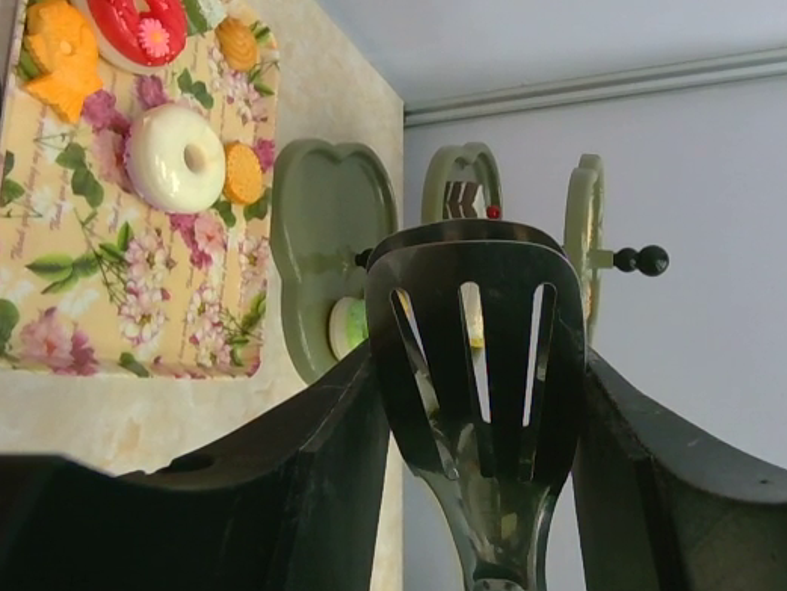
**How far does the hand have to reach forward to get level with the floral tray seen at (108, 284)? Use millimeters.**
137 mm

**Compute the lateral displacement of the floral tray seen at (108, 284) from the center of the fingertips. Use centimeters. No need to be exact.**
left by 22 cm

